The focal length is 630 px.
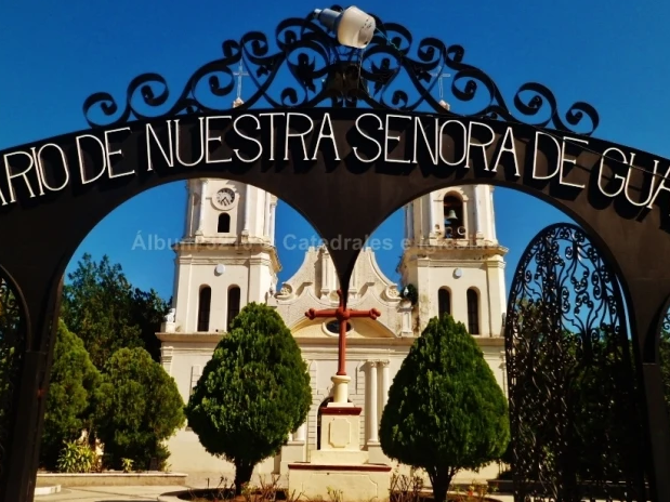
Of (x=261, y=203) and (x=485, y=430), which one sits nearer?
(x=485, y=430)

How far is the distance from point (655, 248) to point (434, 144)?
1691mm

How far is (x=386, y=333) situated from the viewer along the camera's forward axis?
26462 mm

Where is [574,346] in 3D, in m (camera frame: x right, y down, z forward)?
(1.87, 0.75, 4.99)

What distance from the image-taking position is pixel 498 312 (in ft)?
89.8

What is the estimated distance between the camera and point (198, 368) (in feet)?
86.7

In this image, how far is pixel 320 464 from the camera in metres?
10.2

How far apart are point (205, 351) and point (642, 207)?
2394 cm

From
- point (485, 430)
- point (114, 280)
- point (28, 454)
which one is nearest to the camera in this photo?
point (28, 454)

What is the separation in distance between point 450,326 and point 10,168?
11095 mm

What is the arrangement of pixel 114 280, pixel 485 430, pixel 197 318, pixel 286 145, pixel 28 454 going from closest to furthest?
1. pixel 28 454
2. pixel 286 145
3. pixel 485 430
4. pixel 197 318
5. pixel 114 280

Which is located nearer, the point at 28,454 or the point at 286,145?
the point at 28,454

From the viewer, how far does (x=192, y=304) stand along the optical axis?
27.4 metres

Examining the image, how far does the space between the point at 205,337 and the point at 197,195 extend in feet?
21.7

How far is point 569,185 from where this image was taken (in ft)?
14.8

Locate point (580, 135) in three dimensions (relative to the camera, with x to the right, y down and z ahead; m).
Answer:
(1.80, -0.85, 4.65)

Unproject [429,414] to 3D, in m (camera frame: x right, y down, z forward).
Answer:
(1.86, 3.25, 12.53)

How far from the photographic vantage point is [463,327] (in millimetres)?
14296

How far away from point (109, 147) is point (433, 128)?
2.36 meters

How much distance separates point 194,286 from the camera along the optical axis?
90.6 ft

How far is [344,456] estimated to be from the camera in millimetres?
10374

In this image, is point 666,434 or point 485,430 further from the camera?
point 485,430

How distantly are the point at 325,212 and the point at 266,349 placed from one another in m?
9.71
